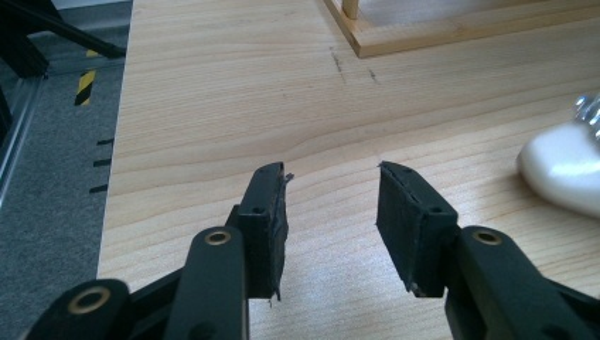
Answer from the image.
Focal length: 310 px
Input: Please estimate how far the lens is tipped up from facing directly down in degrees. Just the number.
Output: 34
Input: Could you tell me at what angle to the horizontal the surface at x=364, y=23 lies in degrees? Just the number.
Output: 10
